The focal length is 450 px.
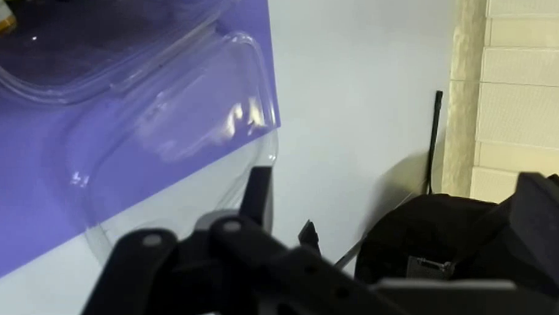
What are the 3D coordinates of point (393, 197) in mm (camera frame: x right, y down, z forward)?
(191, 67, 743)

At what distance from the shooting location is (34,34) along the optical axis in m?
0.241

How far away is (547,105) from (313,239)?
3935 mm

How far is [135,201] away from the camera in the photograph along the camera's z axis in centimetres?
31.6

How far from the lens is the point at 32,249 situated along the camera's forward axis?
0.865ft

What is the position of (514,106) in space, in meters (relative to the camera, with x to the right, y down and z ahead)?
(2.088, -0.448, 3.835)

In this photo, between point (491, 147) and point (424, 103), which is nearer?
point (424, 103)

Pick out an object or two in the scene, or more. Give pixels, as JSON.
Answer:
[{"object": "clear bowl", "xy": [101, 44]}]

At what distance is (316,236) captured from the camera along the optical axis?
0.532 metres

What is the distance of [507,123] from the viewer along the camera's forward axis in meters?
3.912

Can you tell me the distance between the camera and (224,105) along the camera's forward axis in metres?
0.371

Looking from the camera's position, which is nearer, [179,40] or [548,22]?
[179,40]

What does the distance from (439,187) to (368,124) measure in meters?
0.439

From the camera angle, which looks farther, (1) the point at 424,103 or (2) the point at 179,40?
(1) the point at 424,103

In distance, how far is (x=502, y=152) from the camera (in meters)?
4.043

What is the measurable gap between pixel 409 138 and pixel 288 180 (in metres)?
0.372

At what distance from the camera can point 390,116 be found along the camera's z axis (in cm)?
67.6

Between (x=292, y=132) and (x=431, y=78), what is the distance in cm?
46.7
